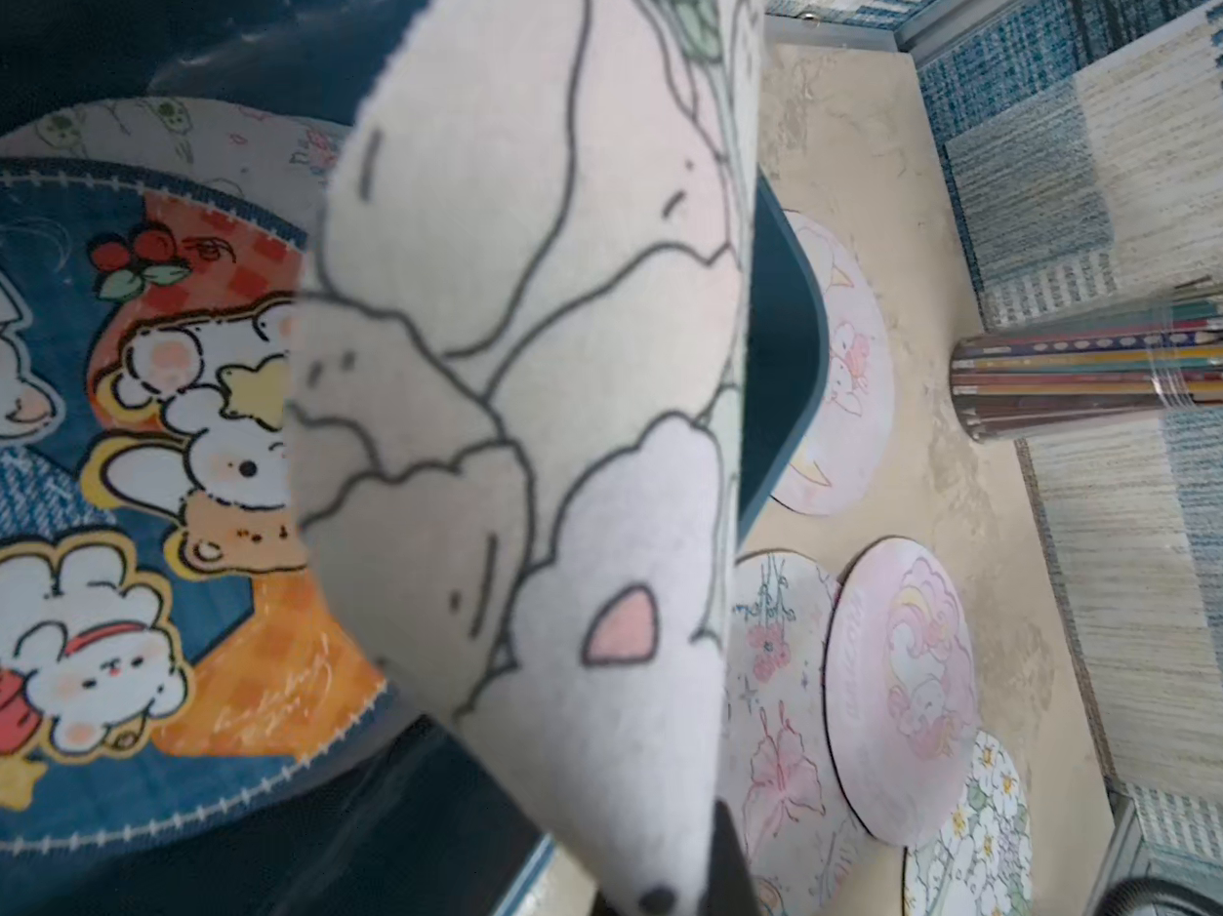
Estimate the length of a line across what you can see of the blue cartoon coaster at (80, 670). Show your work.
Physical size ≈ 17.6 cm
Opposite edges: (88, 162), (88, 850)
Size in pixels = 850 - 162 = 688 px
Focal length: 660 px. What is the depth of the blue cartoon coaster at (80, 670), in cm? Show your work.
Depth = focal length × physical size / size in pixels = 660 × 17.6 / 688 = 16.9 cm
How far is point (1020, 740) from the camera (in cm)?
52.5
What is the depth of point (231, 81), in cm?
21.5
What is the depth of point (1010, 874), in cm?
48.7
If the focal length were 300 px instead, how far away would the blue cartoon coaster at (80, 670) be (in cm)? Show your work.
Depth = focal length × physical size / size in pixels = 300 × 17.6 / 688 = 7.7 cm
